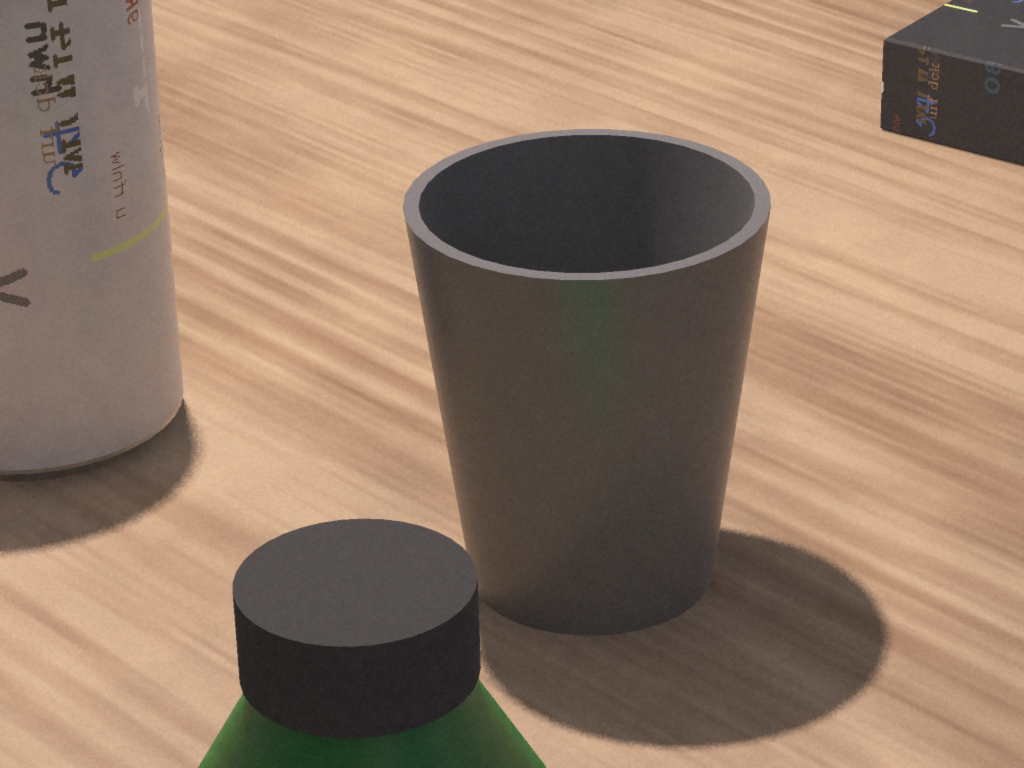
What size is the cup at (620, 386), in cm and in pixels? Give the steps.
Real span ≈ 10.0 cm
Edges: (573, 129), (663, 621)
Apparent span = √((663 − 573)² + (621 − 129)²) = 500 px
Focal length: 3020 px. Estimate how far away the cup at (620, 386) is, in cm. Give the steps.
Depth = focal length × real span / apparent span = 3020 × 10.0 / 500 = 60.4 cm
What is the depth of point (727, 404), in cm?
58.1
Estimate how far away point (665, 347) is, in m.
0.559
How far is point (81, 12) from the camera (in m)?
0.610
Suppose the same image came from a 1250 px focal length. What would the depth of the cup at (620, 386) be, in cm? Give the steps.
Depth = focal length × real span / apparent span = 1250 × 10.0 / 500 = 25.0 cm
